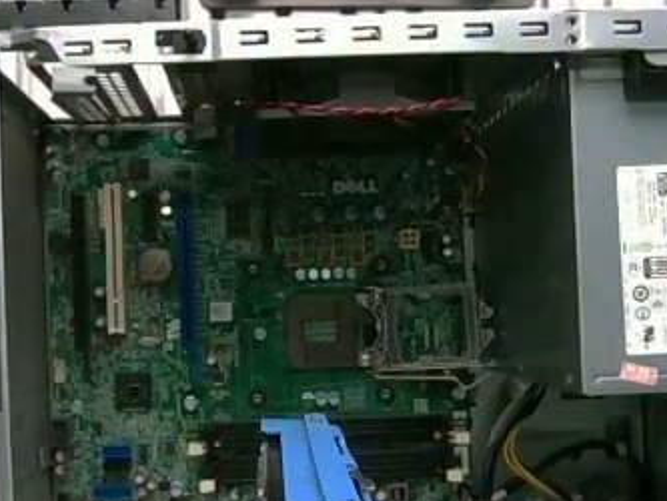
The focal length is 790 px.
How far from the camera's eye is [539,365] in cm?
37.8

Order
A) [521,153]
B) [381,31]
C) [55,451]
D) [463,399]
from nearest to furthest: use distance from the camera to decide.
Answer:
[381,31] < [521,153] < [55,451] < [463,399]

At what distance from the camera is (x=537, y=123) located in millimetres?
375

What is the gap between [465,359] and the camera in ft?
1.473

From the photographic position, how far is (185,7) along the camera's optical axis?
0.366m

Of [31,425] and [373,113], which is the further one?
[31,425]

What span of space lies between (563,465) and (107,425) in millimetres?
273

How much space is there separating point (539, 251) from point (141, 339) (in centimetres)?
22.5

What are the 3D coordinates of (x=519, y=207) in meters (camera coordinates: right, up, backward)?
(0.091, 0.021, -0.403)

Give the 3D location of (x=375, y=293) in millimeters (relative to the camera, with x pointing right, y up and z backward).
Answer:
(24, -25, -462)

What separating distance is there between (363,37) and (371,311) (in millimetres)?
187

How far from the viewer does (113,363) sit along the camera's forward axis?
17.67 inches

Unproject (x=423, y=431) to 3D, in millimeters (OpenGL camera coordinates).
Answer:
(52, -105, -460)

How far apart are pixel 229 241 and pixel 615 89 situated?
0.729 feet

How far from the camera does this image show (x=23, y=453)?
39.7 cm

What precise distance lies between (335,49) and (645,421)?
1.021 feet

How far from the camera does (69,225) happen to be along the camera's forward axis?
45.0cm

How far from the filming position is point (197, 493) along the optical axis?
0.448 meters

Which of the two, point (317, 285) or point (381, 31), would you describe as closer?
point (381, 31)

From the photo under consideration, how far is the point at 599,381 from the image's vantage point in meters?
0.332

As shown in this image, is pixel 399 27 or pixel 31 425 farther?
pixel 31 425

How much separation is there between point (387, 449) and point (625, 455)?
0.145m

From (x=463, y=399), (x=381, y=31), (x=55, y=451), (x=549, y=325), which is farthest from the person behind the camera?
(x=463, y=399)
